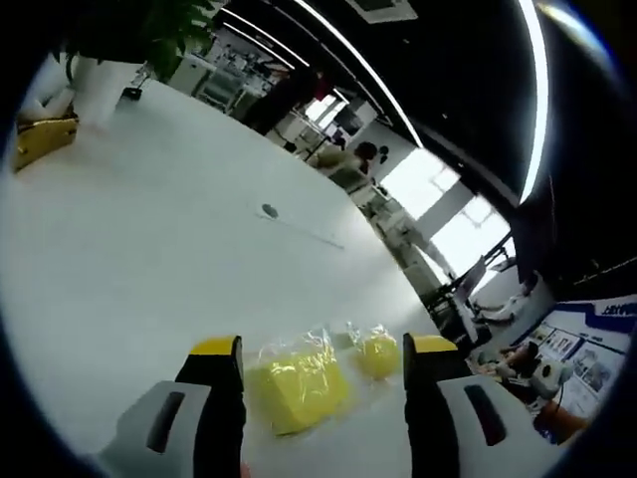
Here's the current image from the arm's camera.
Question: Give the 3D distance separating the spot at pixel (x=349, y=367) and the spot at pixel (x=446, y=365). No need to be exact. Reply in plain English.
Answer: Roughly 24 centimetres in a straight line.

Question: Farther one, the spot at pixel (x=388, y=356) or the spot at pixel (x=460, y=211)? Reply in plain English.
Answer: That's the spot at pixel (x=460, y=211).

Question: depth of the spot at pixel (x=159, y=317)
No need to be exact. Reply in plain English.
Answer: Its depth is about 14 centimetres.

Question: Could you estimate how far the spot at pixel (x=315, y=111) is from the camera? No need to be exact. Reply in plain English.
Answer: 574 centimetres, roughly.

Question: Estimate the true distance between the spot at pixel (x=315, y=111) and the spot at pixel (x=493, y=210). No need to be exact. Reply in plain English.
Answer: Straight line: 576 centimetres.

